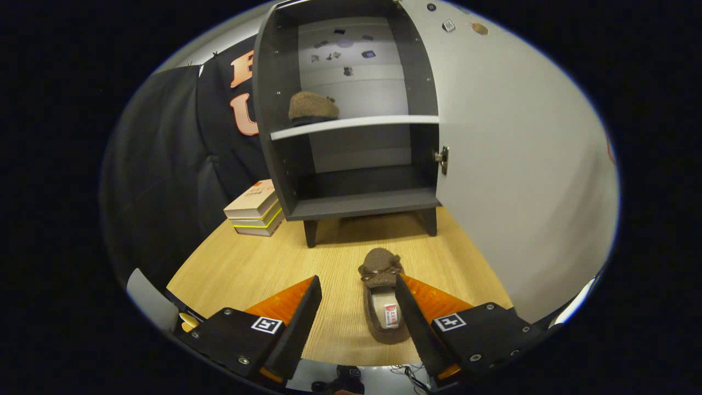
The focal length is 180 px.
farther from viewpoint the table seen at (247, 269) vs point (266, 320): table seen at (247, 269)
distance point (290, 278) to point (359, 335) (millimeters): 214
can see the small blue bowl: False
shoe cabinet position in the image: (351, 159)
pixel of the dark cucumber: Not found
